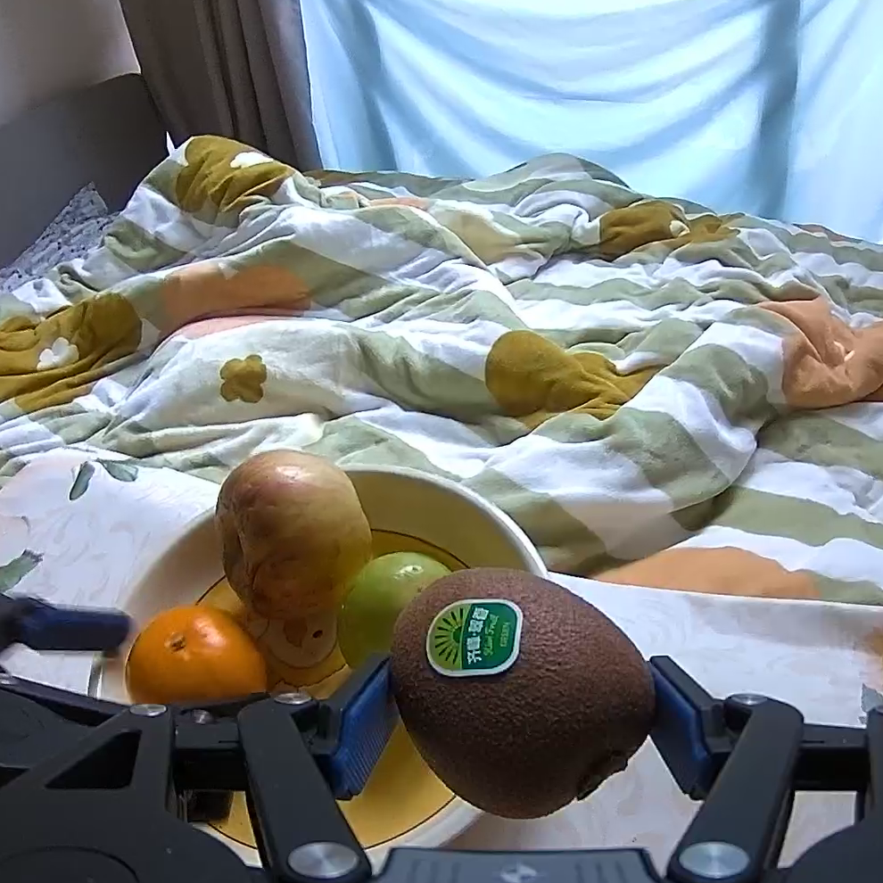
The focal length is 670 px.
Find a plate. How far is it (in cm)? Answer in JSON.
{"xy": [472, 515], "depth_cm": 28.8}
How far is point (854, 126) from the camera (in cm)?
101.7
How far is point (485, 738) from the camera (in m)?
0.112
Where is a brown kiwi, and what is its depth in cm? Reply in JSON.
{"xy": [523, 691], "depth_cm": 11.3}
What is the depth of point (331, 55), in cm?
124.1
